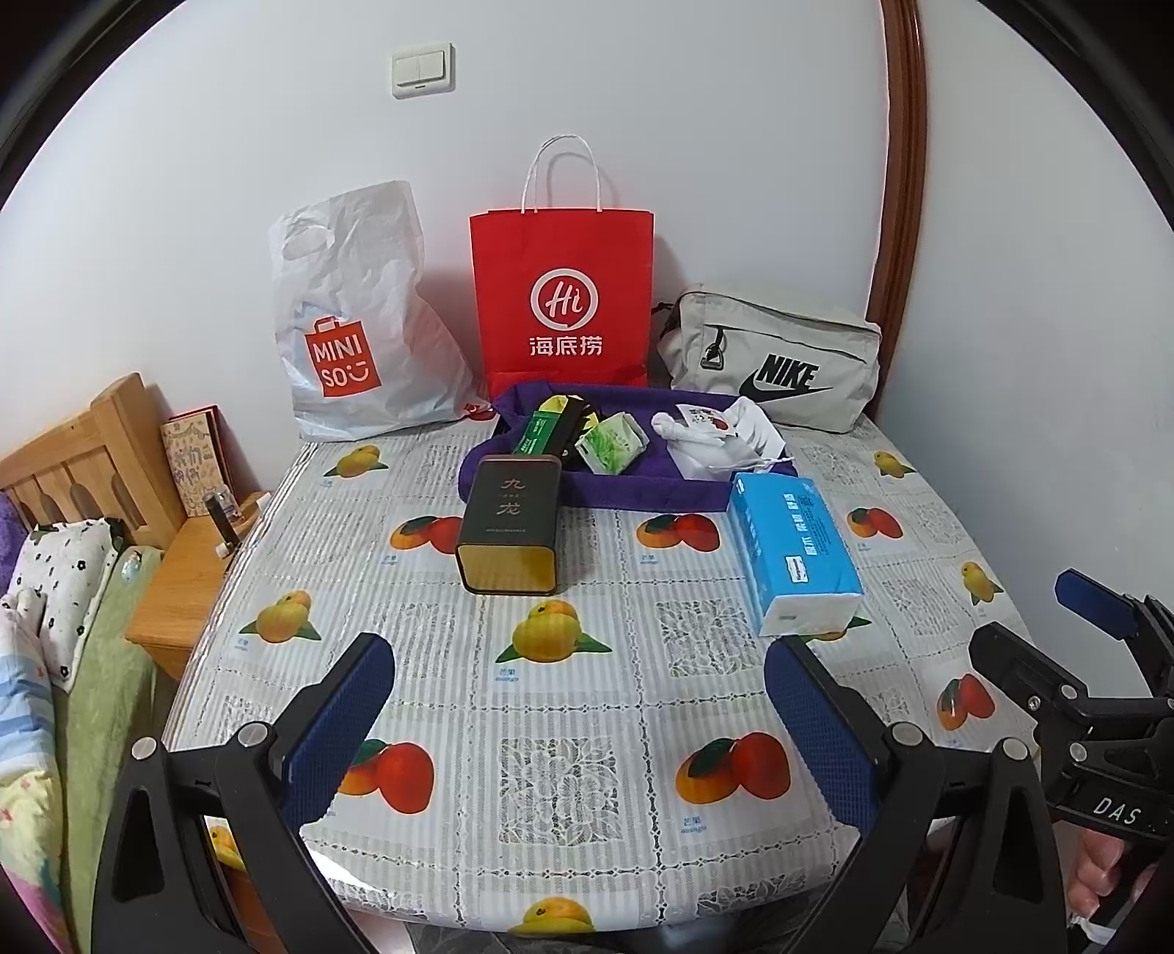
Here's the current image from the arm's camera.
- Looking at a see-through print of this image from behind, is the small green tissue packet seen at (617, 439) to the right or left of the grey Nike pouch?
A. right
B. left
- A
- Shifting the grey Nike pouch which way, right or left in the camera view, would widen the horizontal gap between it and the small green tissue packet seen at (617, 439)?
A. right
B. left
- A
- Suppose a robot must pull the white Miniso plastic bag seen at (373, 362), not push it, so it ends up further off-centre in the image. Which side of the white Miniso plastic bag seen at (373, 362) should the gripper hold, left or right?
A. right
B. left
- B
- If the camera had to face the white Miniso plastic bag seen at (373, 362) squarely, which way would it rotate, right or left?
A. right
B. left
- B
